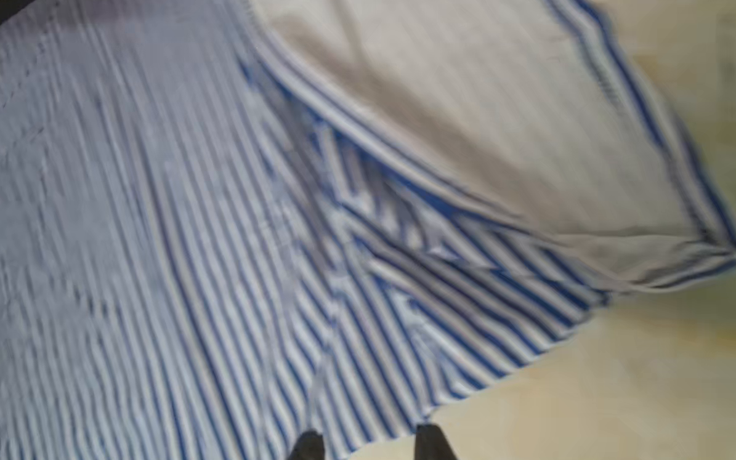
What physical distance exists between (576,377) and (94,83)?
13.82 inches

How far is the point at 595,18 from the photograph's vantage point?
191 millimetres

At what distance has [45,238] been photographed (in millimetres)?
295

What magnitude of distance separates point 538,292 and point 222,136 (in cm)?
19.6

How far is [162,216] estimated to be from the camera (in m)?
0.260

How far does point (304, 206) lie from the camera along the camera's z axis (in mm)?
228

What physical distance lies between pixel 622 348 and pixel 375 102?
15.7 centimetres

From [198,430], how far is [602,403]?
202 millimetres

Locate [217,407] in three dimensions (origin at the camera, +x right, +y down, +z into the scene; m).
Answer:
(-0.083, 0.091, 0.228)

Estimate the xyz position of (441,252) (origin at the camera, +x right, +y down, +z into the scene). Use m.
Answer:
(0.036, 0.010, 0.199)

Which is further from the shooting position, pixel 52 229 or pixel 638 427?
pixel 52 229

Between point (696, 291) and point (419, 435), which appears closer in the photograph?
point (419, 435)

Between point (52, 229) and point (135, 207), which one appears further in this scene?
point (52, 229)

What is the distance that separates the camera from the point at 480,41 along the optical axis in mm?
208

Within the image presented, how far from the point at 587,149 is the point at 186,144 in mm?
228

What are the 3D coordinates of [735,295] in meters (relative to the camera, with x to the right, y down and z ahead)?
(0.141, 0.024, 0.159)

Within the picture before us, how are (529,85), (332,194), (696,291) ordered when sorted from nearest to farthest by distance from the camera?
(696,291), (529,85), (332,194)

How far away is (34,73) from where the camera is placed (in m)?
0.328

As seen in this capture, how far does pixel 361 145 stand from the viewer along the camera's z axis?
8.74 inches

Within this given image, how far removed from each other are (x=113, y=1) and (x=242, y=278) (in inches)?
9.14

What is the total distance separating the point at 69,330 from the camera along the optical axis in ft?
0.898

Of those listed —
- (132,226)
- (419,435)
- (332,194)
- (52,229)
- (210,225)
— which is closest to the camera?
(419,435)

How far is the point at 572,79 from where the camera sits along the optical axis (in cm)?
19.0
